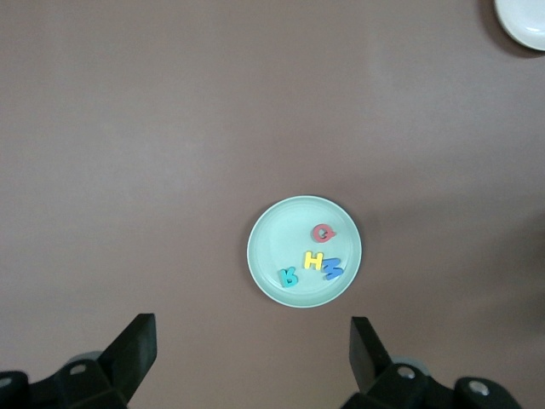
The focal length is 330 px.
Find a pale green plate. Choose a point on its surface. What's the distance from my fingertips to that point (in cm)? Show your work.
Where the fingertips would meet: pixel (254, 333), depth ≈ 16.4 cm
Pale green plate: pixel (281, 236), depth ≈ 59.0 cm
Ahead = object depth − fingertip depth = 59.0 − 16.4 = 42.6 cm
Right of the fingertips ≈ 2.2 cm
Down from the fingertips ≈ -1.2 cm
Distance = √(ahead² + right² + down²) = √(42.6² + 2.2² + (-1.2)²) = 42.7 cm
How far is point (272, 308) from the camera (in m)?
0.61
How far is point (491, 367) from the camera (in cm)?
64.1
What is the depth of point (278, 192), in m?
0.58
